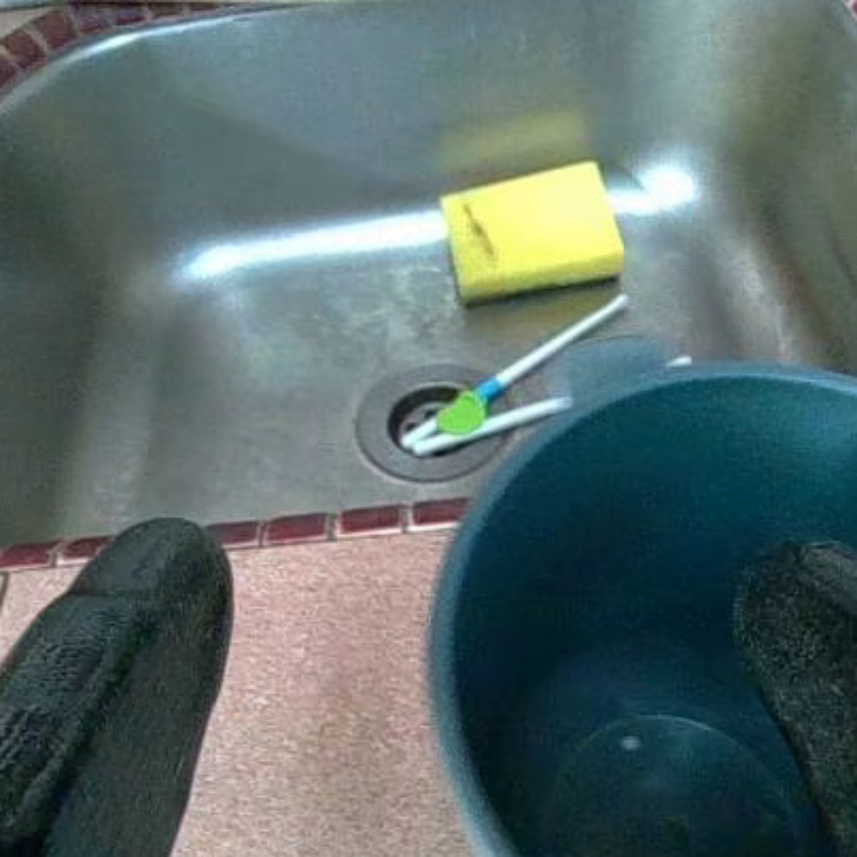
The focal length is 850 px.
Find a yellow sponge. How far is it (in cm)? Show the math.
Position in the image: (531, 232)
Edge pixels: (452, 248), (612, 216)
Size in the image = √((612 - 452)² + (248 - 216)²) = 163 px
Physical size ≈ 9.4 cm
Depth = focal length × physical size / size in the image = 850 × 9.4 / 163 = 49.0 cm
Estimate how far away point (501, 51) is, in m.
0.441
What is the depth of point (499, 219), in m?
0.491
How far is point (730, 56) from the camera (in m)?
0.426
